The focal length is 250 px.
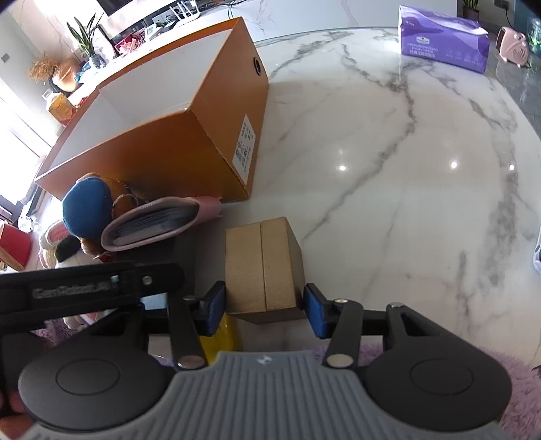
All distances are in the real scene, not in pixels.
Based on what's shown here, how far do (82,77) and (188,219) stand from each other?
2.420 metres

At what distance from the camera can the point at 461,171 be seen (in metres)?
0.188

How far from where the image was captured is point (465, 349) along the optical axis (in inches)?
1.96

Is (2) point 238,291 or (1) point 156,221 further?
(1) point 156,221

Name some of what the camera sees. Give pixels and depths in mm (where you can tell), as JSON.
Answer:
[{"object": "orange box", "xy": [189, 142], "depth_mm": 181}, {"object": "marble table", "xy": [406, 169], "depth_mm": 208}, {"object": "purple tissue pack", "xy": [443, 39]}, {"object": "small tan wooden box", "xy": [262, 264], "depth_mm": 133}]

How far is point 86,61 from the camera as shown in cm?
144.6

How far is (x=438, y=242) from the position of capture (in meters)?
0.171

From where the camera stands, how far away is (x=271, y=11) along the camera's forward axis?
3.609ft

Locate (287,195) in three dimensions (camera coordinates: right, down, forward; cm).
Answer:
(1.8, -3.0, 23.4)

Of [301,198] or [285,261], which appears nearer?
[285,261]

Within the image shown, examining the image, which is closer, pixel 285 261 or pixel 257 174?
pixel 285 261

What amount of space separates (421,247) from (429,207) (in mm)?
39

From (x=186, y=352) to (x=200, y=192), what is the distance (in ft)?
0.662

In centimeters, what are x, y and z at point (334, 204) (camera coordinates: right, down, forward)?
(5.9, -2.0, 21.5)

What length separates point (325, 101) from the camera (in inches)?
11.00

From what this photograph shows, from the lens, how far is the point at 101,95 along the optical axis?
13.30 inches

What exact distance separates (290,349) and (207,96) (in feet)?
0.651

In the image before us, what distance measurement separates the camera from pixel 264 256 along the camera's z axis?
0.135 metres
